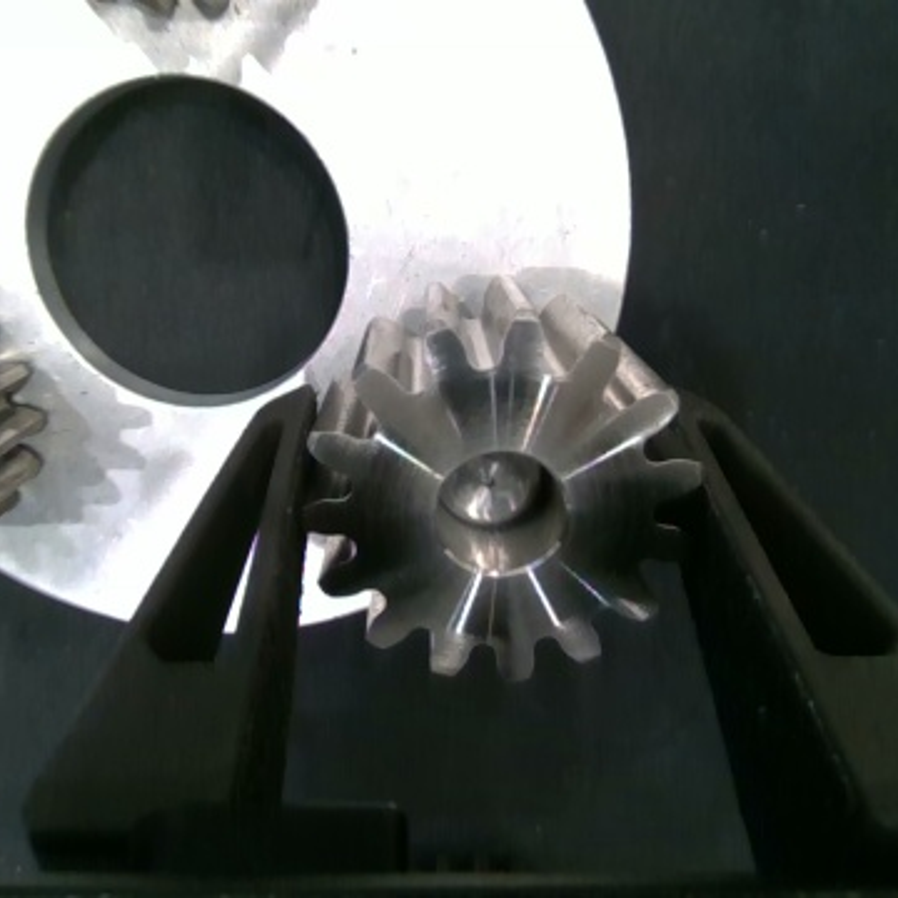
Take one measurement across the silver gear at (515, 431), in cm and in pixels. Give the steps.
Real size ~ 5.0 cm
Edges: (431, 656), (564, 301)
Apparent size = sqrt((564 - 431)**2 + (656 - 301)**2) = 379 px
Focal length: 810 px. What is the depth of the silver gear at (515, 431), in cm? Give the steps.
Distance = focal length * real size / apparent size = 810 * 5.0 / 379 = 10.7 cm
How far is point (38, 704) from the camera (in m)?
0.16
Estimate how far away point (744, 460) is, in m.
0.10
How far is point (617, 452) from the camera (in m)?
0.10
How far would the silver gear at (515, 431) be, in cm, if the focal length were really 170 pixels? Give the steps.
Distance = focal length * real size / apparent size = 170 * 5.0 / 379 = 2.2 cm
